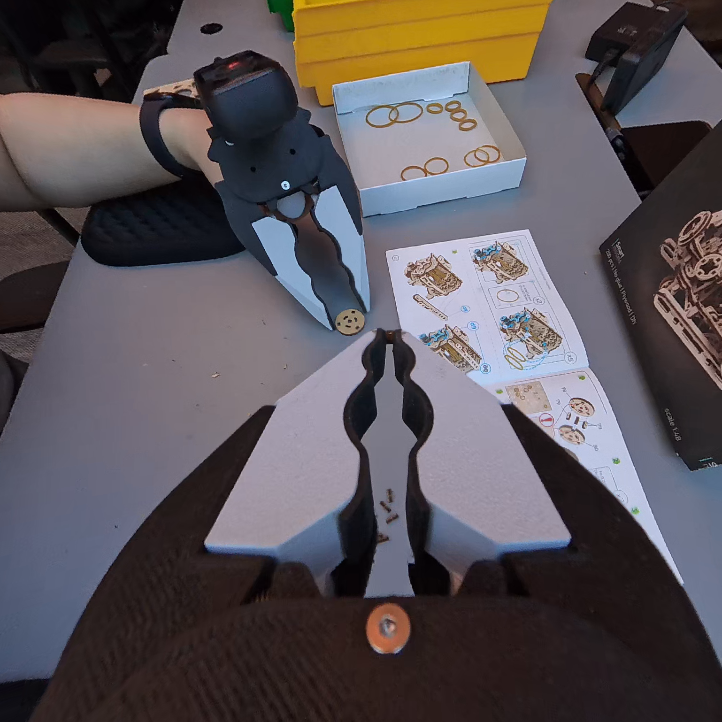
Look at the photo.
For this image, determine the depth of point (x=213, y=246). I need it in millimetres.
381 mm.
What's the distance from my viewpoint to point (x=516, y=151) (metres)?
0.376 m.
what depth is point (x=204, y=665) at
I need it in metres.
0.048 m.
